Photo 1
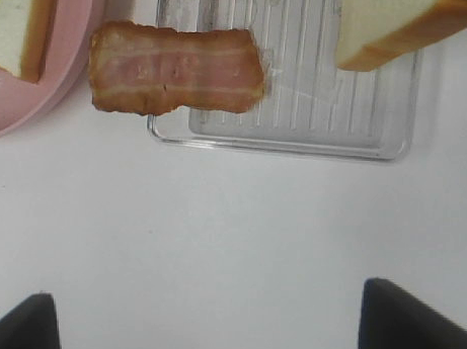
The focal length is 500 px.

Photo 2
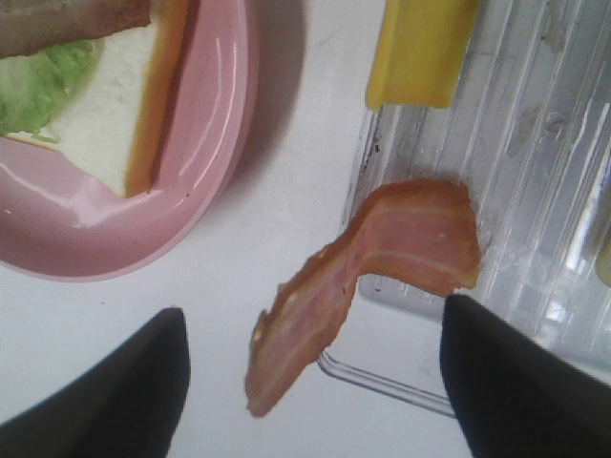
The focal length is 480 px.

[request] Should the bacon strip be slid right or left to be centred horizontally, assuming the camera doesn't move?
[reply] Left
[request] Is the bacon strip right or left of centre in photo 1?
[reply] Left
